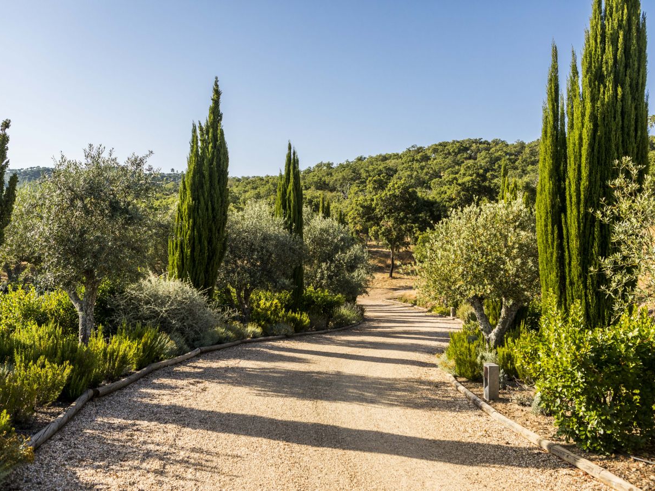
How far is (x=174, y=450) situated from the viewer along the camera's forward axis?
504cm

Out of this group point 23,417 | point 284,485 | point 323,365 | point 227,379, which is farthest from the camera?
point 323,365

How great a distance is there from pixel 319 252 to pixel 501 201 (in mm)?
13228

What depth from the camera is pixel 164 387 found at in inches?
303

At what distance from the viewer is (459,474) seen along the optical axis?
499cm

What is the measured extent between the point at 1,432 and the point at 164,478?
1.92 meters

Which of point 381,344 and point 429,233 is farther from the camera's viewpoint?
point 429,233

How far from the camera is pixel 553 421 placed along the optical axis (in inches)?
266

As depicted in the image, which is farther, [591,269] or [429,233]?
[429,233]

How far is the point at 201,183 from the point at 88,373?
9512mm

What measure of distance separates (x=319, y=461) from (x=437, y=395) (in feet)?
13.8

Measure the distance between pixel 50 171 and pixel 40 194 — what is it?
659 mm

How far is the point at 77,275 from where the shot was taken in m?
9.09

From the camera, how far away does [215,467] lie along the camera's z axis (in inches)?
186

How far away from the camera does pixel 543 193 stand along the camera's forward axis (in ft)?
32.7

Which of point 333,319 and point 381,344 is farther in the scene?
point 333,319

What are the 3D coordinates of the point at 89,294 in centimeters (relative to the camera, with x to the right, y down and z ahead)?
(-578, 120, 983)

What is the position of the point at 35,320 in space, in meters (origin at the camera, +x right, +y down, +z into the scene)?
(-7.86, 2.02, 10.86)

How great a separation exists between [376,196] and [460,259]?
3991 cm

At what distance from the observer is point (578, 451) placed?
18.0 feet

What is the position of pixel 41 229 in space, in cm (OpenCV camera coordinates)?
(-619, -34, 874)

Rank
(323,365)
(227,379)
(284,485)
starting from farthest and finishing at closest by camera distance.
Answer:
(323,365) → (227,379) → (284,485)

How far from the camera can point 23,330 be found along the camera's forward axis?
8.61 meters
